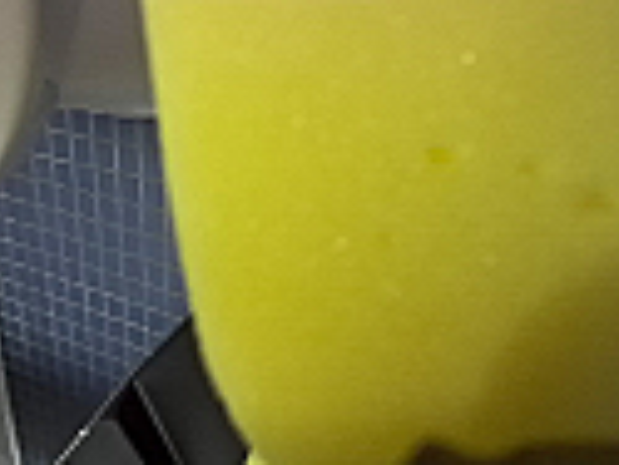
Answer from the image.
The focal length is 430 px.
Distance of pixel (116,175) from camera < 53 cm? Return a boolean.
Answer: false
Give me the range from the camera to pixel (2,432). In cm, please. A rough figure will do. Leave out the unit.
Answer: 112
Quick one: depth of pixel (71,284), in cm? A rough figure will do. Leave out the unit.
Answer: 92
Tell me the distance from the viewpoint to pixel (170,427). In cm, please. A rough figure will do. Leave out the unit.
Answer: 55
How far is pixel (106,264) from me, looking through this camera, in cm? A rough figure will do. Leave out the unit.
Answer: 86
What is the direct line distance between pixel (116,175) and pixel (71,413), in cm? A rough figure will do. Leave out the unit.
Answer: 69
